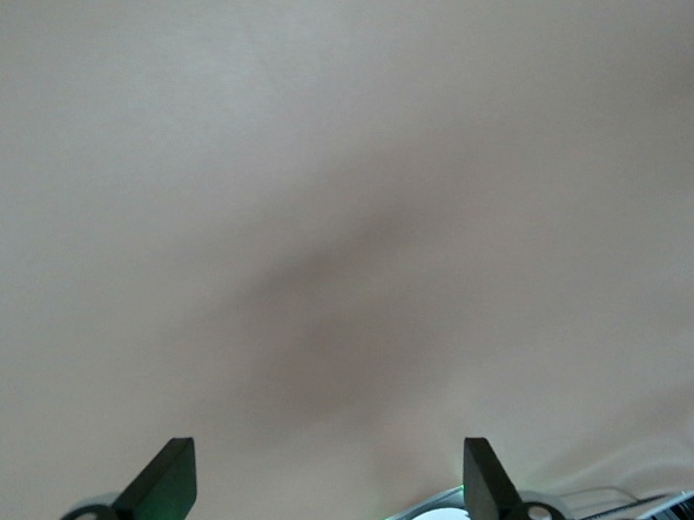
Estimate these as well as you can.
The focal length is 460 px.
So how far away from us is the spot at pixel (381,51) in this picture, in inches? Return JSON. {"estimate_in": 18.2}
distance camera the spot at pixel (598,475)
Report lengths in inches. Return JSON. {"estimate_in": 26.8}
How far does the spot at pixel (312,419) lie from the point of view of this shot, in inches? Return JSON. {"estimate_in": 23.4}
